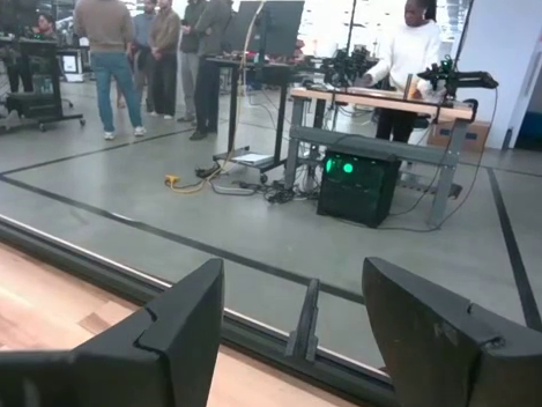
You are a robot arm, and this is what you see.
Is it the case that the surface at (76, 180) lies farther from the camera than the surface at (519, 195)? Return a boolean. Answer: False
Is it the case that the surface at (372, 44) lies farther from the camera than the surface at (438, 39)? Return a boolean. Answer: True
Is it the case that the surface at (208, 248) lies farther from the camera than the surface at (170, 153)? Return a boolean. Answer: False
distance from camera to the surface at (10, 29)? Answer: 3.8 m
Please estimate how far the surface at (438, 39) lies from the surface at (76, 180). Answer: 2.9 m
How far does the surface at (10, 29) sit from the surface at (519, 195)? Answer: 5.2 m
